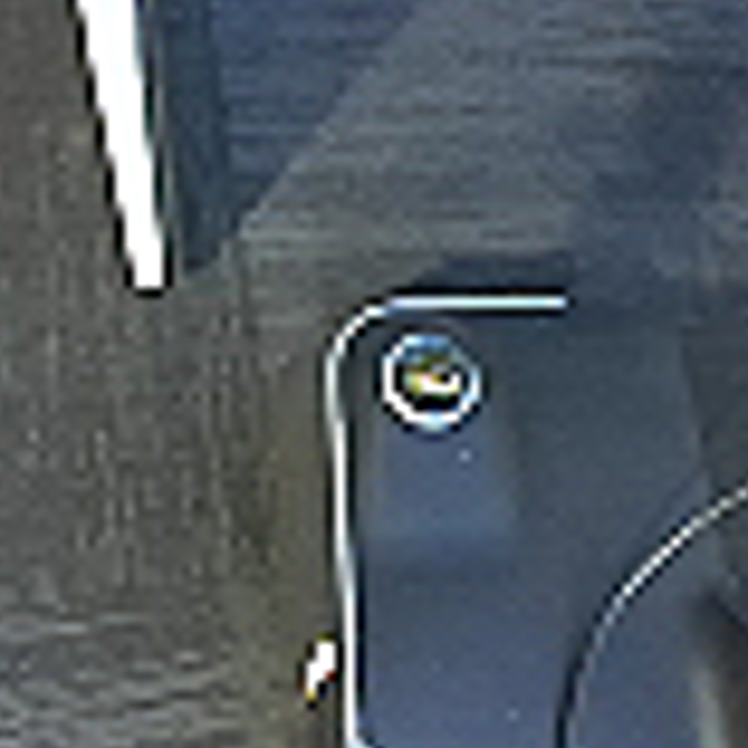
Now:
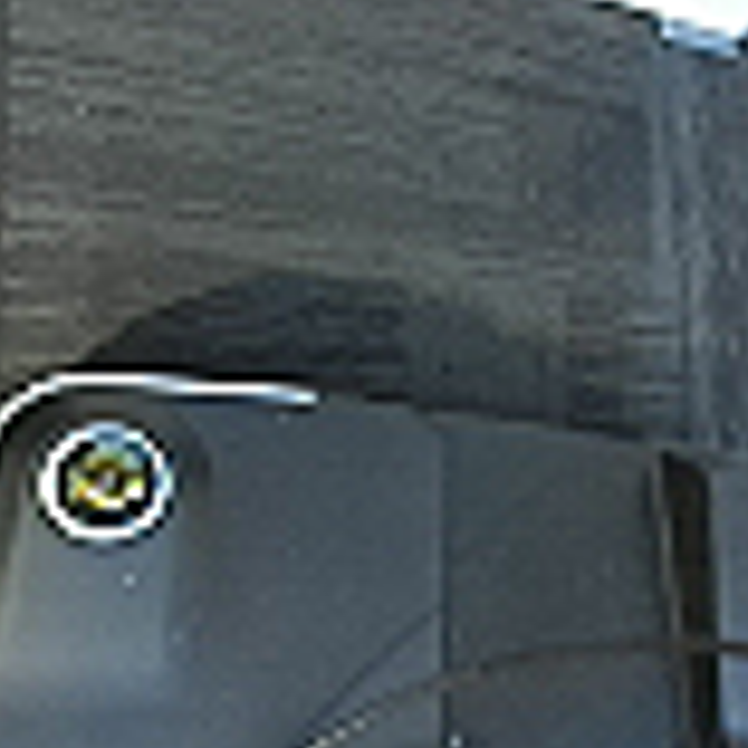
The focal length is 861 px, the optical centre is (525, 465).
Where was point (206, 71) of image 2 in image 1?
[379, 98]
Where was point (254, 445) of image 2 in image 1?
[530, 345]
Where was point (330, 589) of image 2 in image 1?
[614, 456]
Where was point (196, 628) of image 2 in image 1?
[519, 492]
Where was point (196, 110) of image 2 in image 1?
[377, 131]
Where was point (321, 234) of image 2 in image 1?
[495, 219]
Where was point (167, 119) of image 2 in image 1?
[356, 143]
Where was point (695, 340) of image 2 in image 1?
out of view
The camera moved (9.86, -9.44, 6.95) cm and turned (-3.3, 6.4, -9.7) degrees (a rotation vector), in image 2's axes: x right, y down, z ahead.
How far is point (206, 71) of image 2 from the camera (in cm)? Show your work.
In image 1: (379, 98)
Lens distortion: small
Without the rotation = (379, 98) rotated by (3.3, -6.4, 9.7) degrees = (345, 0)
Parallax in x = 345 - 206 = 139 px
Pixels from centre = 345 - 525 = -180 px
Depth = (focal length × move right - pixels from centre × move ahead) / parallax = (861 × 9.86 - (-180) × 6.95) / 139 = (8489.46 - (-1251)) / 139 = 9740.46 / 139 = 70.1 cm
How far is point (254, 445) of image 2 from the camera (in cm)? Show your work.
In image 1: (530, 345)
Lens distortion: small
Without the rotation = (530, 345) rotated by (3.3, -6.4, 9.7) degrees = (458, 288)
Parallax in x = 458 - 254 = 204 px
Pixels from centre = 458 - 525 = -67 px
Depth = (focal length × move right - pixels from centre × move ahead) / parallax = (861 × 9.86 - (-67) × 6.95) / 204 = (8489.46 - (-465.65)) / 204 = 8955.11 / 204 = 43.9 cm
